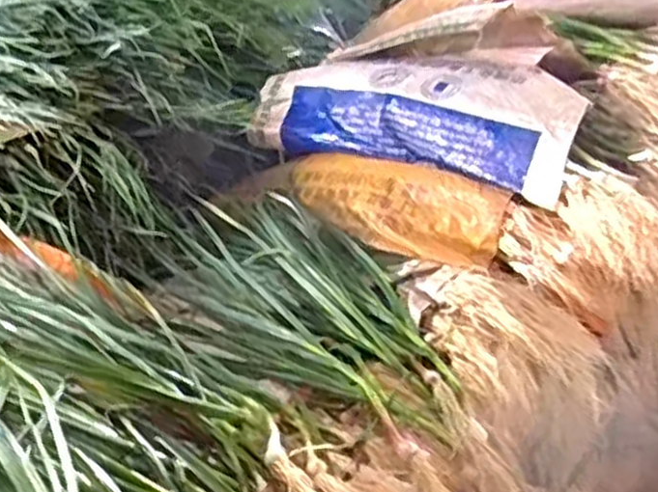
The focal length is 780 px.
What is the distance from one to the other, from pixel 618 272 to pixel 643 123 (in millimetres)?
222

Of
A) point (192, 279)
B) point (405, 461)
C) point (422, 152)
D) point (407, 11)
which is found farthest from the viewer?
point (407, 11)

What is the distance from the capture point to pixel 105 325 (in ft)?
2.743

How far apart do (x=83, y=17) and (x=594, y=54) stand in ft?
2.550

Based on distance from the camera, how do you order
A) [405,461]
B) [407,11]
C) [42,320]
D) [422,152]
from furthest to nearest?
[407,11] → [422,152] → [42,320] → [405,461]

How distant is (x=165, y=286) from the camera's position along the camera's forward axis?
102.5 cm

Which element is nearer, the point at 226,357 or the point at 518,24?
the point at 226,357

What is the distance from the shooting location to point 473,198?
104.5 centimetres

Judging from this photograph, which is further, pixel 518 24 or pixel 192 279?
pixel 518 24

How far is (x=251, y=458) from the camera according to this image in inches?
26.54

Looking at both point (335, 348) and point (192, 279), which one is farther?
point (192, 279)

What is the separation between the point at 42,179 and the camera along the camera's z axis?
1082 millimetres

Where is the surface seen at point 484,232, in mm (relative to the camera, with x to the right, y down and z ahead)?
(206, -17, 1028)

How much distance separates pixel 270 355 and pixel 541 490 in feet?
1.039

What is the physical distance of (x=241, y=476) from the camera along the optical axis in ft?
2.158

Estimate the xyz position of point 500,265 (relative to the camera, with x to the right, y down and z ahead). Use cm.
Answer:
(22.4, 2.6, 100.8)

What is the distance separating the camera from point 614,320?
3.263 ft

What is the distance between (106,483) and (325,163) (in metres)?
0.714

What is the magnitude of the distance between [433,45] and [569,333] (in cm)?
52.7

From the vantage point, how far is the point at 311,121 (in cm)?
123.5

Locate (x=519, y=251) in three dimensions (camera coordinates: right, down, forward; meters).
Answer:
(0.247, 0.007, 1.004)

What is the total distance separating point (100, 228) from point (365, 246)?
0.367 metres

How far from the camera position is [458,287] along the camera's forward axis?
95.5 centimetres
